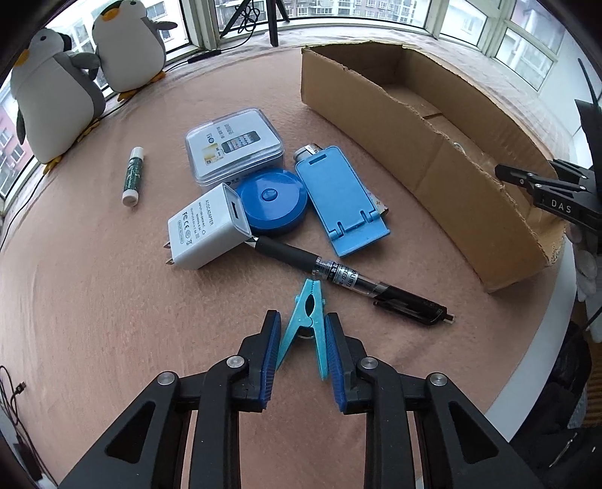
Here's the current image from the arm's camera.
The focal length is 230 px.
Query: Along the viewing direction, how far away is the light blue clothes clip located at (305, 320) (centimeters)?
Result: around 11.7 cm
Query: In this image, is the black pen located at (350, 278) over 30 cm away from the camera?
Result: no
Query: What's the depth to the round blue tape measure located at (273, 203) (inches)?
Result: around 5.7 in
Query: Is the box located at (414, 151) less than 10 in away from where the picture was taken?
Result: yes
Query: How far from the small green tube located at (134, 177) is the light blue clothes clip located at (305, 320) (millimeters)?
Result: around 190 mm
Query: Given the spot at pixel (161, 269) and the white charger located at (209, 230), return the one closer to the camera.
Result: the white charger located at (209, 230)
